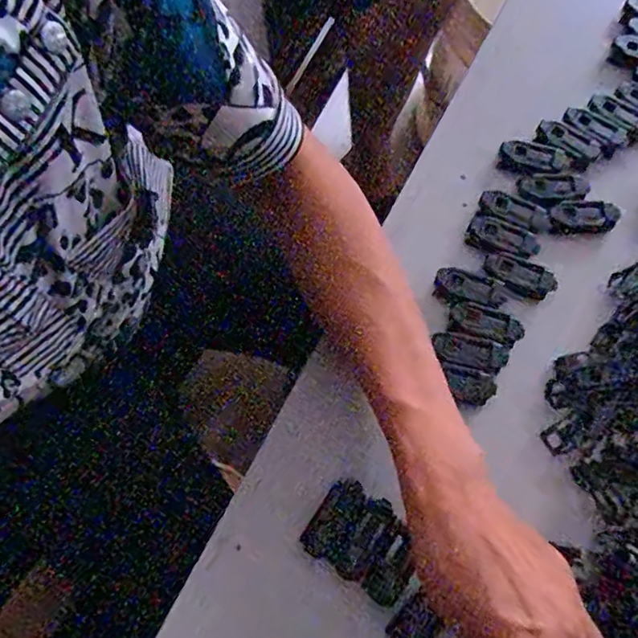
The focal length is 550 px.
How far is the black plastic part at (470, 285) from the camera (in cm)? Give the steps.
Endpoints: (433, 285), (503, 289)
Real size ~ 4.9 cm
Size in pixels = sqrt((503 - 433)**2 + (289 - 285)**2) = 70 px
Distance = focal length * real size / size in pixels = 550 * 4.9 / 70 = 38.5 cm
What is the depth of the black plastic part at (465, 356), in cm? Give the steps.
Endpoints: (431, 342), (507, 362)
Real size ~ 5.2 cm
Size in pixels = sqrt((507 - 431)**2 + (362 - 342)**2) = 79 px
Distance = focal length * real size / size in pixels = 550 * 5.2 / 79 = 36.2 cm
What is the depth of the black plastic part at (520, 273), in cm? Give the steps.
Endpoints: (483, 262), (555, 290)
Real size ~ 5.4 cm
Size in pixels = sqrt((555 - 483)**2 + (290 - 262)**2) = 77 px
Distance = focal length * real size / size in pixels = 550 * 5.4 / 77 = 38.6 cm
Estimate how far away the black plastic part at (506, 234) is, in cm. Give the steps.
Endpoints: (467, 226), (539, 250)
Real size ~ 5.5 cm
Size in pixels = sqrt((539 - 467)**2 + (250 - 226)**2) = 76 px
Distance = focal length * real size / size in pixels = 550 * 5.5 / 76 = 39.8 cm
